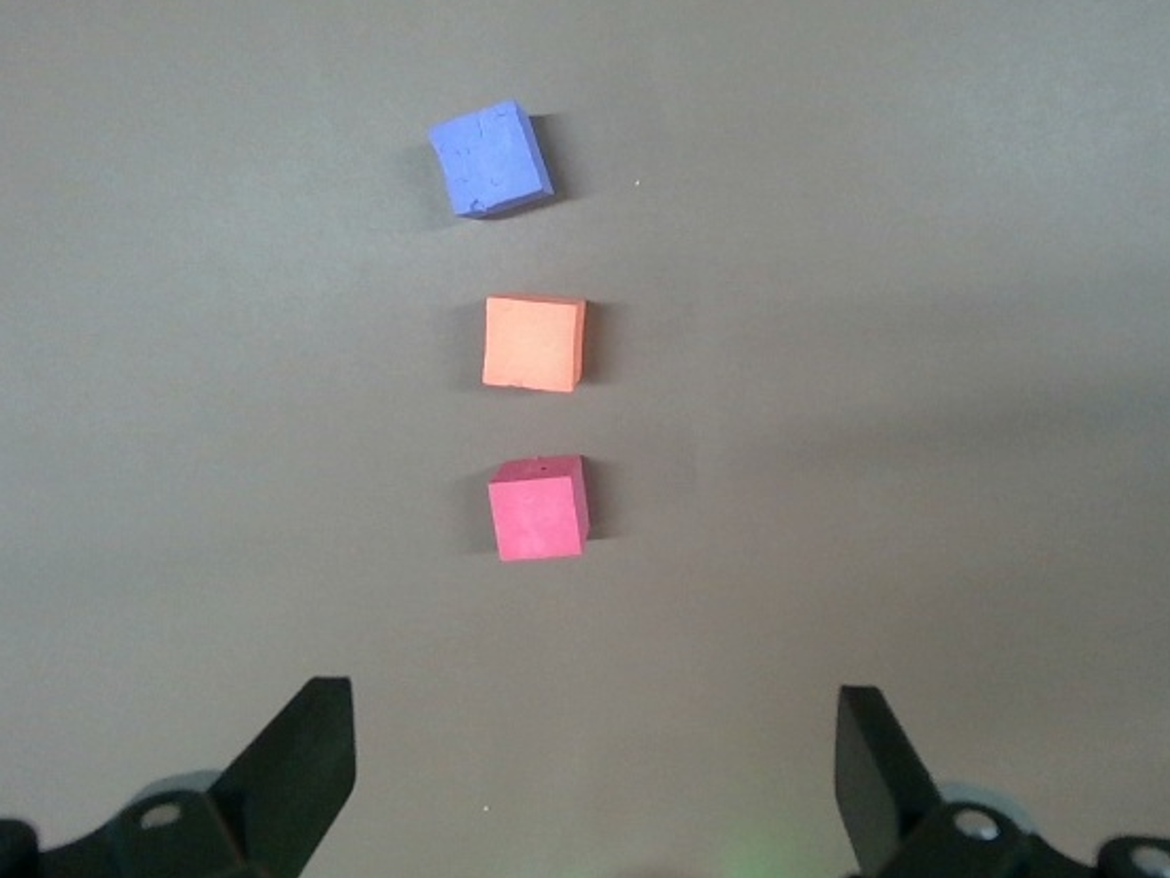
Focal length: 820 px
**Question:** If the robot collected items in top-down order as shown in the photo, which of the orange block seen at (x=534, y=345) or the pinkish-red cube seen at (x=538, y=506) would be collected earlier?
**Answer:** The orange block

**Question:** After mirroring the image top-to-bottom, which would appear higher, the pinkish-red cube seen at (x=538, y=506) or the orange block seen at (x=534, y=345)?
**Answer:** The pinkish-red cube

